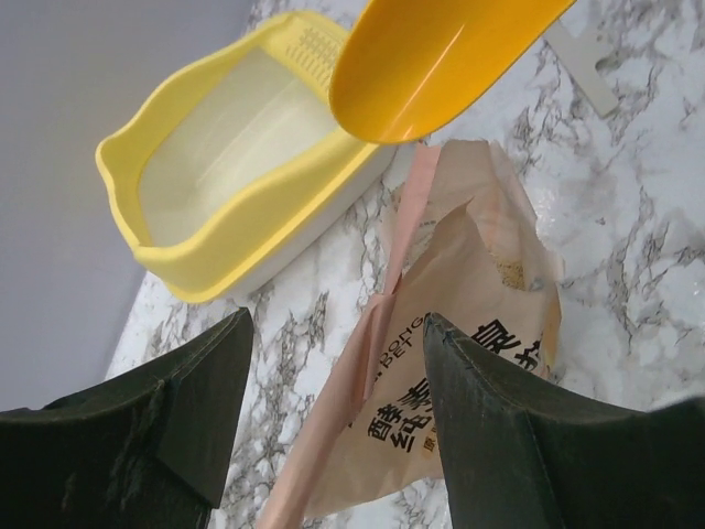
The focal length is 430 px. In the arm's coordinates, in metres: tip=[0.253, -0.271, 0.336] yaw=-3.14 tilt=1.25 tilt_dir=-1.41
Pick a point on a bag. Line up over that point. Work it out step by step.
Bag: at (483, 270)
Where the gripper would land: (375, 339)
Error right in the picture: about 0.037 m
Error up in the picture: about 0.043 m
Picture right, in the arm's axes = (cos(yaw), sin(yaw)) = (cos(-3.14), sin(-3.14)) = (-1.000, -0.002)
Picture up, in the arm's axes = (-sin(yaw), cos(yaw)) = (0.002, -1.000)
Move = error right * picture right + error up * picture up = 0.037 * (-1.000, -0.002) + 0.043 * (0.002, -1.000) = (-0.037, -0.043) m
Target = tip + move = (0.253, -0.271) + (-0.037, -0.043) = (0.216, -0.314) m
Length of the move = sqrt((-0.037)^2 + (-0.043)^2) = 0.057 m
Already lined up (within 0.02 m)? 0.057 >= 0.02, so no
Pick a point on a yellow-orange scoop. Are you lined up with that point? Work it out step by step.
Yellow-orange scoop: at (420, 60)
Where the gripper would land: (375, 339)
Error right in the picture: about 0.036 m
Error up in the picture: about 0.100 m
Picture right, in the arm's axes = (cos(yaw), sin(yaw)) = (cos(-3.14), sin(-3.14)) = (-1.000, -0.002)
Picture up, in the arm's axes = (-sin(yaw), cos(yaw)) = (0.002, -1.000)
Move = error right * picture right + error up * picture up = 0.036 * (-1.000, -0.002) + 0.100 * (0.002, -1.000) = (-0.036, -0.100) m
Target = tip + move = (0.253, -0.271) + (-0.036, -0.100) = (0.217, -0.371) m
Length of the move = sqrt((-0.036)^2 + (-0.100)^2) = 0.106 m
Lined up (within 0.02 m)? 0.106 >= 0.02, so no
